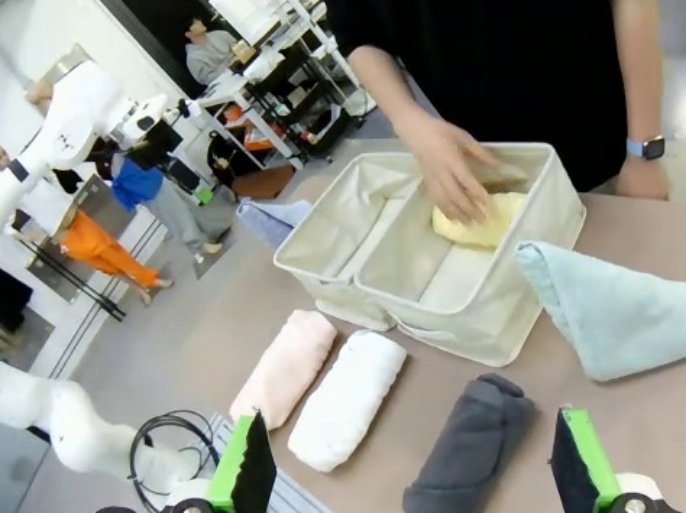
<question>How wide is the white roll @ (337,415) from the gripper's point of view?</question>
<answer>9.0 cm</answer>
